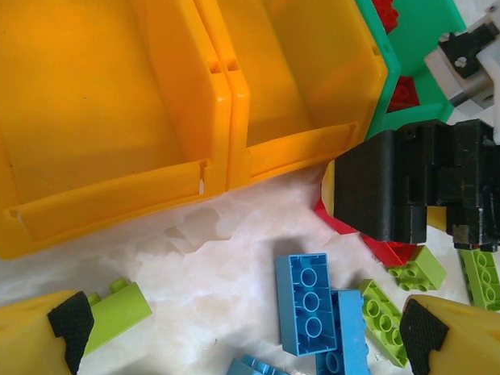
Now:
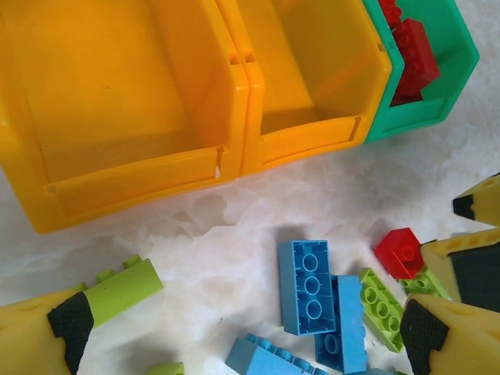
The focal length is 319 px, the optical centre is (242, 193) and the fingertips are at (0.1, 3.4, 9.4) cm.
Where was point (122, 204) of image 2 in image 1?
[102, 223]
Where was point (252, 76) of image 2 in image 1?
[235, 85]
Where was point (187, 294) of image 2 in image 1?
[179, 315]
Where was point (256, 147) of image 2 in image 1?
[242, 161]
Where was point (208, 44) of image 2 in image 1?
[187, 51]
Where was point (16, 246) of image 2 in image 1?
out of view
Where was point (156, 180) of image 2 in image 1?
[135, 198]
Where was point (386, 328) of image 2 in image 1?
[390, 342]
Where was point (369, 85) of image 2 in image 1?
[364, 90]
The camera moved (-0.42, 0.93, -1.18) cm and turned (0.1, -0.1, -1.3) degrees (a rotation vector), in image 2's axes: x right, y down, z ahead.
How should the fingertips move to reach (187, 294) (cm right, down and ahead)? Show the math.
Match in image 1: (179, 315)
Lens distortion: small
With the camera's turn undone = (179, 315) rotated by (-0.1, 0.1, 1.3) degrees = (177, 314)
Disparity in y = 314 − 294 = 20 px
Pixels from centre = 314 − 193 = 121 px
Depth = (focal length × move down − pixels from centre × move ahead) ÷ disparity = (319 × 0.93 − 121 × (-1.18)) ÷ 20 = (296.67 − (-142.78)) ÷ 20 = 439.45 ÷ 20 = 22.0 cm
Right of the camera = (x − centre x) × depth ÷ focal length = (187 − 242) × 22.0 ÷ 319 = -3.8 cm
Down from the camera = (y − centre y) × depth ÷ focal length = (294 − 193) × 22.0 ÷ 319 = 7.0 cm
Offset = (right, down, depth) − fingertips = (-3.8, 7.0, 22.0) − (0.1, 3.4, 9.4) = (-3.9, 3.6, 12.6) cm
Would closing now pinch that exact spot? no
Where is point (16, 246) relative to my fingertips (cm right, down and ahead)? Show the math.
Match in image 1: out of view, so can't triangulate
Depth ≈ 17.9 cm
Right of the camera ≈ -12.9 cm
Down from the camera ≈ 3.0 cm
Offset = (right, down, depth) − fingertips = (-12.9, 3.0, 17.9) − (0.1, 3.4, 9.4) = (-13.0, -0.4, 8.5) cm
Would closing now pinch that exact spot? no
